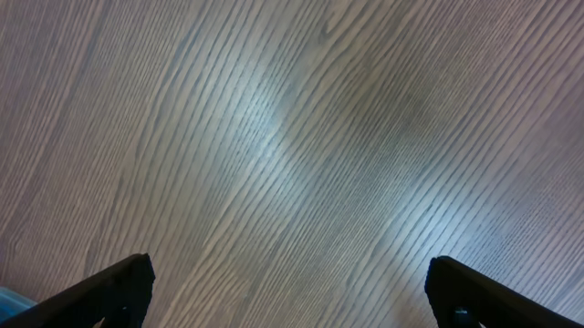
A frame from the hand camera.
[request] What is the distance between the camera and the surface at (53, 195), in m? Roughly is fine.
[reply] About 0.35 m.
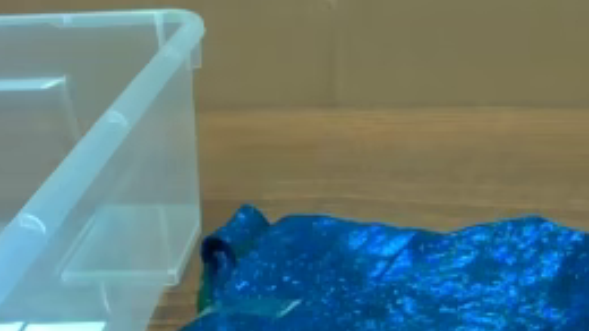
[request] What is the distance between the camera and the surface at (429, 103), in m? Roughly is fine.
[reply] About 0.63 m.
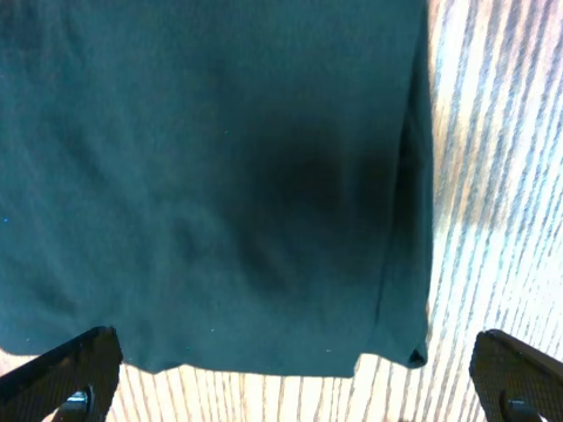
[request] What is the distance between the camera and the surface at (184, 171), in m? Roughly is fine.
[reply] About 0.15 m.
